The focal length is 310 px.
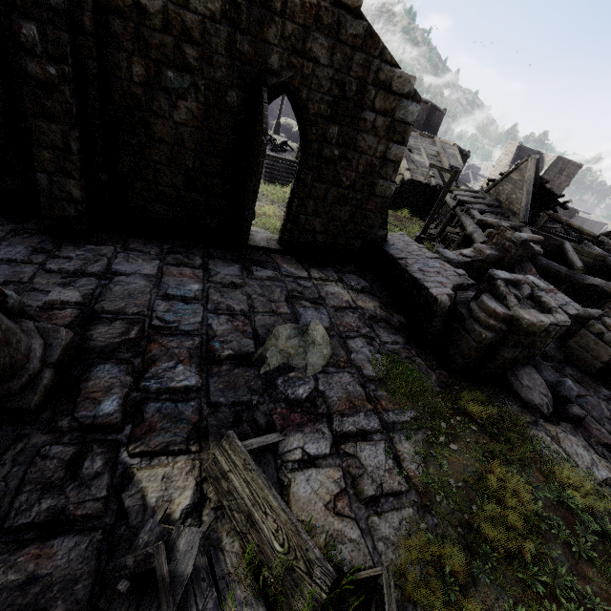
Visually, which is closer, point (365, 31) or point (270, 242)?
point (365, 31)

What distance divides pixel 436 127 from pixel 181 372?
44484mm

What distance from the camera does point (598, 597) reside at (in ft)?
12.4

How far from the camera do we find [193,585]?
2.83m

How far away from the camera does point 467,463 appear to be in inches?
190

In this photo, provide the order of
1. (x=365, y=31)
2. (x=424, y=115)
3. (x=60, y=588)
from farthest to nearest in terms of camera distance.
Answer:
(x=424, y=115), (x=365, y=31), (x=60, y=588)

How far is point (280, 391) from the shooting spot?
504cm

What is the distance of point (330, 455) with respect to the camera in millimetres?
4414

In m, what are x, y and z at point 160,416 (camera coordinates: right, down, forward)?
(-1.96, 1.51, 4.14)

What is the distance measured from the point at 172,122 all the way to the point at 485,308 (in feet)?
25.4

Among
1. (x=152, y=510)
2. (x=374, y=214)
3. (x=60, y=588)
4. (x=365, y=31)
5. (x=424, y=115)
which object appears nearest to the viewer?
(x=60, y=588)

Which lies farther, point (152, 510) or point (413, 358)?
point (413, 358)

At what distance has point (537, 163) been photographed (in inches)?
736

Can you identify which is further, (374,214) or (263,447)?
(374,214)

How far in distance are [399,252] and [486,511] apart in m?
6.67

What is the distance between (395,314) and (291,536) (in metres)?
6.11

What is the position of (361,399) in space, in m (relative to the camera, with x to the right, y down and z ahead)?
(0.99, 1.67, 5.43)

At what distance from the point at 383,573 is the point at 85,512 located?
10.1 feet

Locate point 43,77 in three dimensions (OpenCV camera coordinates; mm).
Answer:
(-4524, -3930, 5273)

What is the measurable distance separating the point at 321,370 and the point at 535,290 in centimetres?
520

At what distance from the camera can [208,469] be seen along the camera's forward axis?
12.3ft

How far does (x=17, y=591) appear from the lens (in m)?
2.61

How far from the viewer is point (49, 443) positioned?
3.52m
